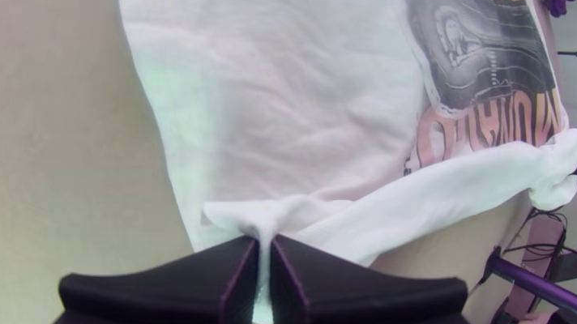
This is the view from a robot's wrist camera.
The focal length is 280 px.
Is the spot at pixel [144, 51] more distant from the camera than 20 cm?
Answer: No
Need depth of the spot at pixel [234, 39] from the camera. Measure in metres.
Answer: 0.139 m
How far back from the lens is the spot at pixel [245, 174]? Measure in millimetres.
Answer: 150 mm
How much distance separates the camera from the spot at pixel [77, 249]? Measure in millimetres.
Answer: 121 mm
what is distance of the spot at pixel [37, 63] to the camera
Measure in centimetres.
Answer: 9.6 cm
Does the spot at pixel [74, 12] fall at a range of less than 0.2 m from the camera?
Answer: Yes
